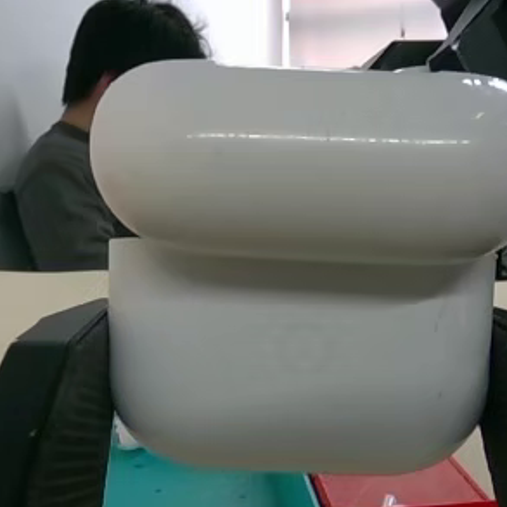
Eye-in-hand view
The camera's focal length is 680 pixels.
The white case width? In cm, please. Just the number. 4.9
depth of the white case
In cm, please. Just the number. 8.4
